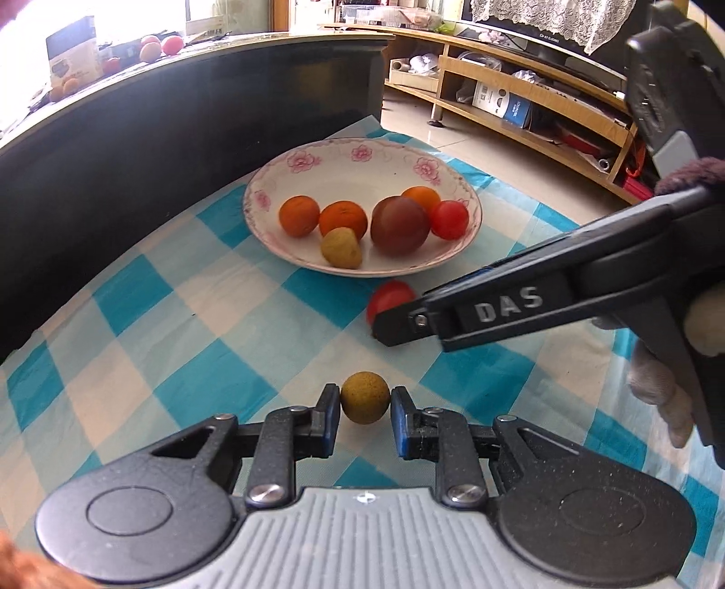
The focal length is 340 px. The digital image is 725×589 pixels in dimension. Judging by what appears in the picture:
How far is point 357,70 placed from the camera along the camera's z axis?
29.6cm

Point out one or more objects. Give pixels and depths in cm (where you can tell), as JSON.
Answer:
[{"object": "small brown round fruit", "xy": [365, 403], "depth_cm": 14.2}, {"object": "white flowered bowl", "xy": [345, 154], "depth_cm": 29.2}, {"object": "red tomato", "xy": [390, 299]}, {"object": "dark plum", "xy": [400, 225], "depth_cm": 21.3}, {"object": "wooden TV shelf", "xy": [543, 104], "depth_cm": 78.0}]

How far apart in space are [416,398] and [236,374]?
0.102m

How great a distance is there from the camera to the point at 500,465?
0.083 meters

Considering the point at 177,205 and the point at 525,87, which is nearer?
the point at 177,205

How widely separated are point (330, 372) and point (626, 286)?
0.508 feet

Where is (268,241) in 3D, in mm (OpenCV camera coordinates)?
(-62, -46, 205)

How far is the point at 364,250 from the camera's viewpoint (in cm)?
23.4

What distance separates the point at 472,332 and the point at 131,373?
0.638 ft

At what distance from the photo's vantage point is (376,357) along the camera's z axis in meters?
0.197

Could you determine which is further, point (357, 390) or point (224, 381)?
point (224, 381)

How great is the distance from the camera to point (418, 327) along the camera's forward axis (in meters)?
0.156

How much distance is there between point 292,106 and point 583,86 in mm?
966

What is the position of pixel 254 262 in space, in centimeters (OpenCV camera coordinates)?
(-8.1, -3.8, 23.4)

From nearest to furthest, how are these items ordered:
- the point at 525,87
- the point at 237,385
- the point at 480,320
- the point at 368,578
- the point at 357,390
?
the point at 368,578 → the point at 480,320 → the point at 357,390 → the point at 237,385 → the point at 525,87

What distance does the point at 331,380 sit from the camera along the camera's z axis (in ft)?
0.608

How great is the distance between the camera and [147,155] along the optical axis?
0.673 ft

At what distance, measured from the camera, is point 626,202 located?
97.5 centimetres
